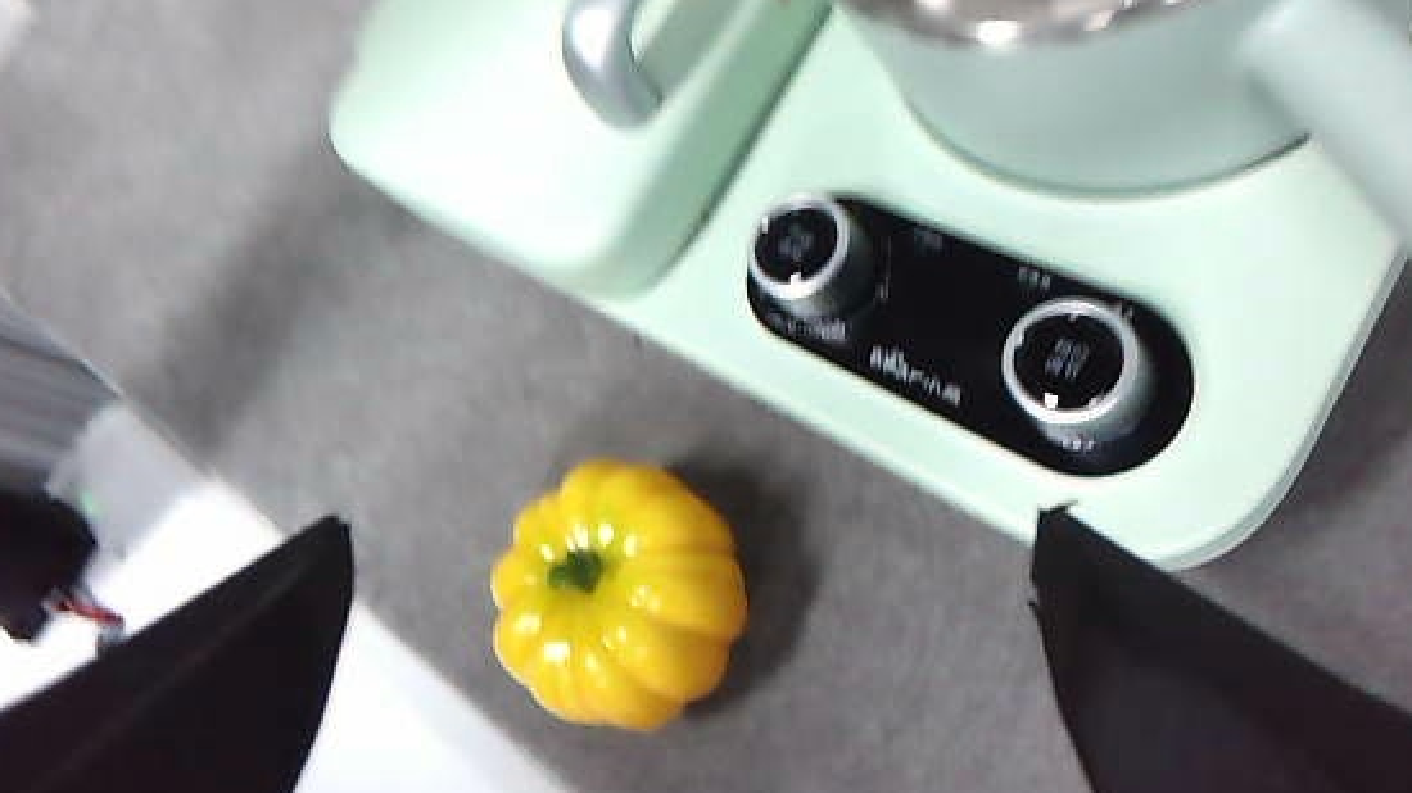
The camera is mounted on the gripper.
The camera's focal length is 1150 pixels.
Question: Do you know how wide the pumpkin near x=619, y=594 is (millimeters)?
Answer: Approx. 84 mm

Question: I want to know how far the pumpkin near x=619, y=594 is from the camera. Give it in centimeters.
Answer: Approx. 35.0 cm

